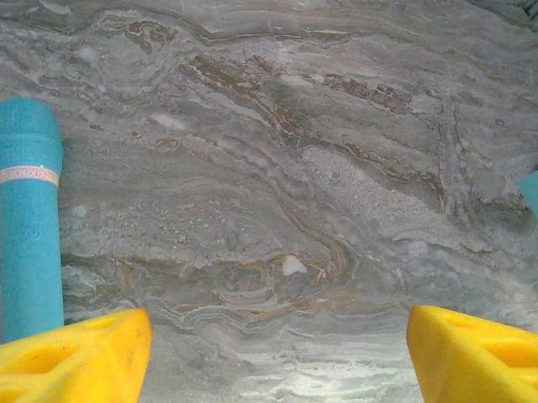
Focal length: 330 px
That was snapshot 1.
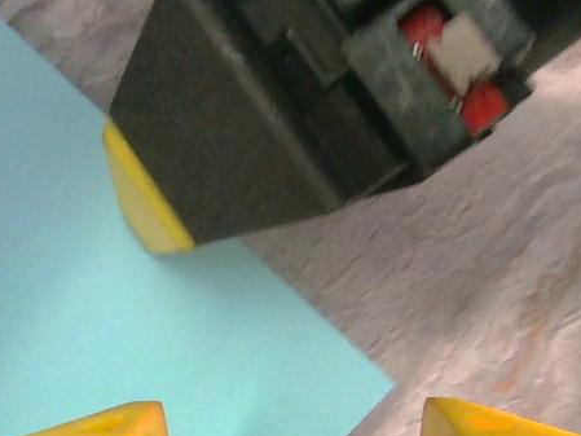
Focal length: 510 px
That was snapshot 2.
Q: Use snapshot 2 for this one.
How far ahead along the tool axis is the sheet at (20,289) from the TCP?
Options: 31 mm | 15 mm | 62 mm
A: 62 mm
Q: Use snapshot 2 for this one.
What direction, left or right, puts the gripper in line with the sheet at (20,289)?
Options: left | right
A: left
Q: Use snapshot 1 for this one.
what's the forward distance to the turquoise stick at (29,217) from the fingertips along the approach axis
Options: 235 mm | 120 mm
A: 120 mm
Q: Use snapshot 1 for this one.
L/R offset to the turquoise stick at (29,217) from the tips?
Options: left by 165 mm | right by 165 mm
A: left by 165 mm
